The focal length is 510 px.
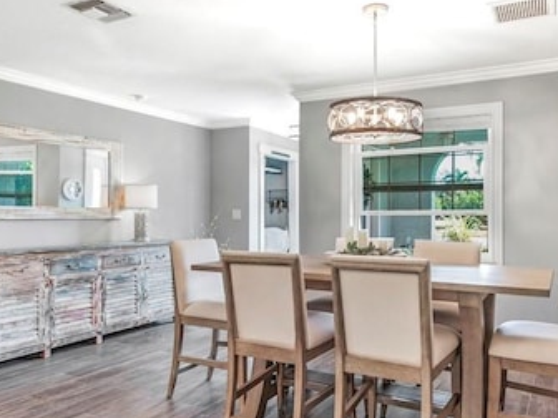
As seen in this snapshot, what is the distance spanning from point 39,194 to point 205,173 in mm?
2341

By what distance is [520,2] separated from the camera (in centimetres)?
295

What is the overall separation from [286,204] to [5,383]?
17.1 ft

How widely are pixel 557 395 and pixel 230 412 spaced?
1.54 metres

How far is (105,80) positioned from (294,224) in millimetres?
3543

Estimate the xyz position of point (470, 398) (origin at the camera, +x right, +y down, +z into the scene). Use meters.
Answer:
(0.88, 0.87, 2.25)

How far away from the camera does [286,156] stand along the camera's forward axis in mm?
7417

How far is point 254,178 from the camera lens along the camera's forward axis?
6.69 metres

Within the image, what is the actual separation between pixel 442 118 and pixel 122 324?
355 centimetres

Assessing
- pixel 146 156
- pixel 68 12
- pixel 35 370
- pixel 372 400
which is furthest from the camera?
pixel 146 156

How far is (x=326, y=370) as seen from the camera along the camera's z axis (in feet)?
12.1

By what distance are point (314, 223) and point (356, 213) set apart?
0.44 meters

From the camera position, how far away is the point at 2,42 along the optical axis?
3.83 meters

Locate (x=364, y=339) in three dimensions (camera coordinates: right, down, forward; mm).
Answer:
(374, 568, 2169)

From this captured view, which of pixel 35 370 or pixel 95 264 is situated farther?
pixel 95 264

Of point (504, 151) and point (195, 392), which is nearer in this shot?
point (195, 392)

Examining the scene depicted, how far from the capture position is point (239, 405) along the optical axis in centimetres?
309

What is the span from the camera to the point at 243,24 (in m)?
3.39

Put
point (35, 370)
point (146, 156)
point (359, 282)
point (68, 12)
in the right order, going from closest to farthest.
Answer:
point (359, 282) < point (68, 12) < point (35, 370) < point (146, 156)

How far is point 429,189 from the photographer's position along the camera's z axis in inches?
185

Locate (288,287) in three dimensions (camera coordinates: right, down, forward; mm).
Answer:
(46, 366, 2329)

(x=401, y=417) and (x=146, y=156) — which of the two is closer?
(x=401, y=417)

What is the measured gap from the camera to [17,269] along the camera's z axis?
163 inches
